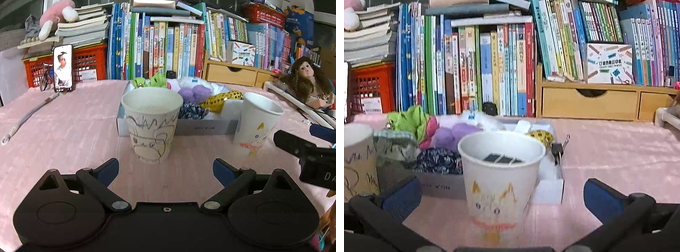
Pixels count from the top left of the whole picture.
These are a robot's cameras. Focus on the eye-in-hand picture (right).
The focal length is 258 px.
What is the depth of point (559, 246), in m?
0.22
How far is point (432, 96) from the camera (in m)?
0.66
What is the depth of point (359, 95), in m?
0.63
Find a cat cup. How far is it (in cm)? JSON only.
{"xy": [499, 183], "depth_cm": 19.9}
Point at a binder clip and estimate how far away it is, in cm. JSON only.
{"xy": [558, 150], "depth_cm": 34.6}
